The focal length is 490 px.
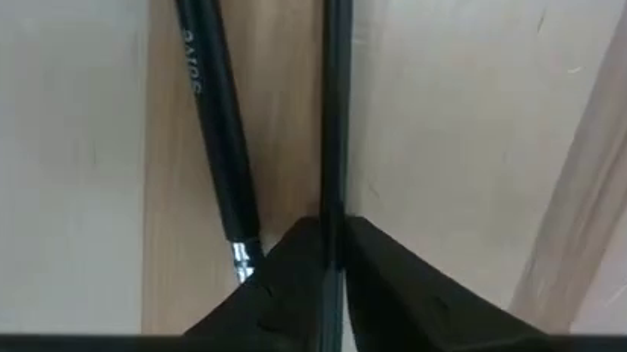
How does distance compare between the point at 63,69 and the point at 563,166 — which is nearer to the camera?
the point at 63,69

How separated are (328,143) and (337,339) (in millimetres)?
49

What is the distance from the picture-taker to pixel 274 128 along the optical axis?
95mm

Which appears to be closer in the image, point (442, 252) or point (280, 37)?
point (280, 37)

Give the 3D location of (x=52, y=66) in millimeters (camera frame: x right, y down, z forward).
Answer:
(-47, -20, 84)

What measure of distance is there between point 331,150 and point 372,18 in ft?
0.09

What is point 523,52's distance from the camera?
0.10m

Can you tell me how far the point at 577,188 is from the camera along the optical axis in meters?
0.11

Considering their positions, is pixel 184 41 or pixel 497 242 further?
pixel 497 242

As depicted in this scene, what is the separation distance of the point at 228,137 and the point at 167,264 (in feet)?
0.11

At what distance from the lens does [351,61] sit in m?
0.09

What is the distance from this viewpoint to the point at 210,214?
3.99 inches

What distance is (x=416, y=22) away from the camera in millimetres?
90

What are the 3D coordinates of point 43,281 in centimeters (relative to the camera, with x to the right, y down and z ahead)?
(-5.8, 2.3, 10.3)

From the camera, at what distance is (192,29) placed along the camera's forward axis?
0.271 feet

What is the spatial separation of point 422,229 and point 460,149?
20 mm

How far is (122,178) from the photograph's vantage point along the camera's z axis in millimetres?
95

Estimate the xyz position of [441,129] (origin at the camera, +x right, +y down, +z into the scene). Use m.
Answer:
(0.025, -0.009, 0.100)

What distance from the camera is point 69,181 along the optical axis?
0.09 metres

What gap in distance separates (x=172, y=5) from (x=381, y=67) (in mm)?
40

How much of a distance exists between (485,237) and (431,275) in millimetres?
41
